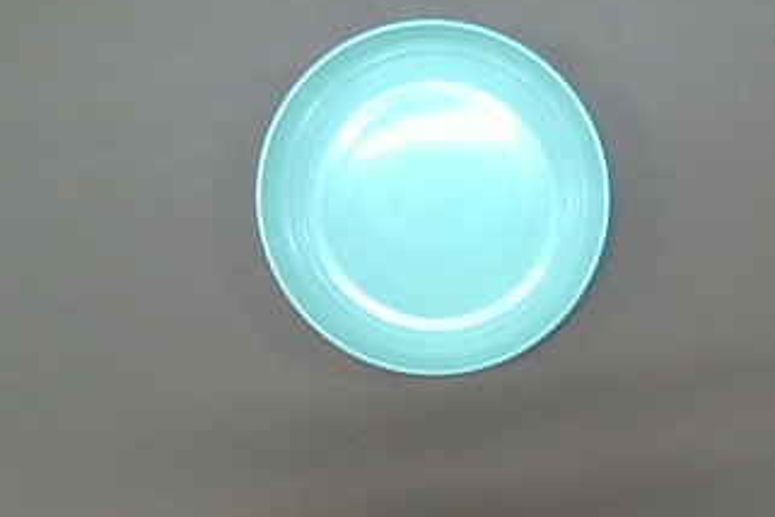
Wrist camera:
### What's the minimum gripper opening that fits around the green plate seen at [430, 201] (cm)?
It's about 19.9 centimeters across.

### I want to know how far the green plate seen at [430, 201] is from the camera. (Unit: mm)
Maybe 543 millimeters.

